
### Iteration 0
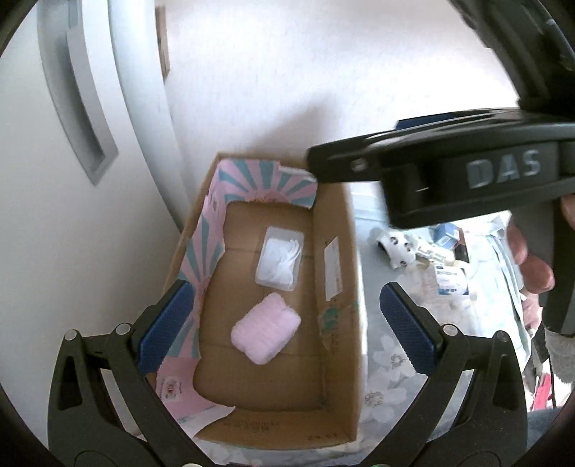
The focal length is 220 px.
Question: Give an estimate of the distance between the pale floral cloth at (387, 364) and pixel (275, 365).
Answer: Looks like 15.5 centimetres.


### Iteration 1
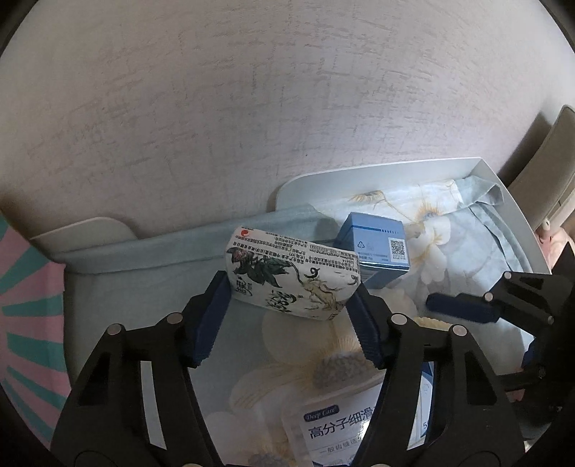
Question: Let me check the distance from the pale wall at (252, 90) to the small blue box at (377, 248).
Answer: ~11.0 centimetres

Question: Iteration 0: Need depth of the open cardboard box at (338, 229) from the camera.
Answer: Around 27.2 centimetres.

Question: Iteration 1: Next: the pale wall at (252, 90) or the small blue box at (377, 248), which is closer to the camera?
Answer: The pale wall sits closer.

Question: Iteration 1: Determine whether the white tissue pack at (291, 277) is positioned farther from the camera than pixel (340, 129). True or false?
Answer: false

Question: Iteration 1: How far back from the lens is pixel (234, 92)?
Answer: 8.5 centimetres or so.

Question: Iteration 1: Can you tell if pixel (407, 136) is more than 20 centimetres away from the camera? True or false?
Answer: false

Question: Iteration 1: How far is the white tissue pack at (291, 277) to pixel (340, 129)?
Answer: Around 9.0 centimetres, point to point.

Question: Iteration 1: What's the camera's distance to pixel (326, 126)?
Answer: I'd estimate 11.7 centimetres.

